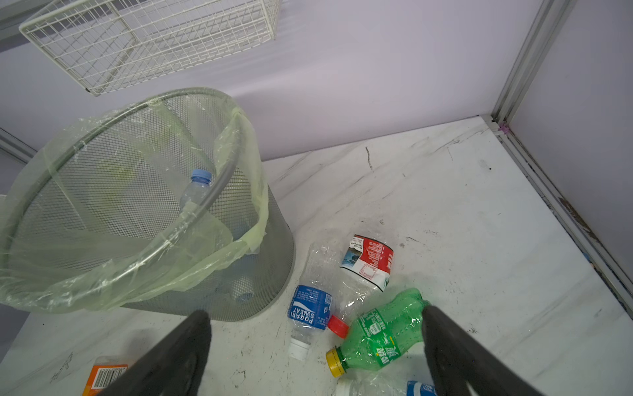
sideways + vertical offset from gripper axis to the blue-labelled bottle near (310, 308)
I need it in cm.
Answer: 0.6 centimetres to the left and 20.3 centimetres down
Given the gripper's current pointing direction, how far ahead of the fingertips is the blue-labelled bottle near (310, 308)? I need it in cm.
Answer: Roughly 16.2 centimetres
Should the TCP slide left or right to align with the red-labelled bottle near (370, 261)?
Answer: Right
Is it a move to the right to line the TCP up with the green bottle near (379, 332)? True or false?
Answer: True
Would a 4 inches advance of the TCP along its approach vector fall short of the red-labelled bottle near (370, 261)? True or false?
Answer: True
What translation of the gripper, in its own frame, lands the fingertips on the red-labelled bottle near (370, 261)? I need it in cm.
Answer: 9.3 centimetres to the right, 17.1 centimetres down and 22.2 centimetres forward
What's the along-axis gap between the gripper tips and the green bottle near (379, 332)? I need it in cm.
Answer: Roughly 12.5 centimetres
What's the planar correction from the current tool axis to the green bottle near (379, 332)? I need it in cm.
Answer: 8.8 centimetres to the right and 19.8 centimetres down
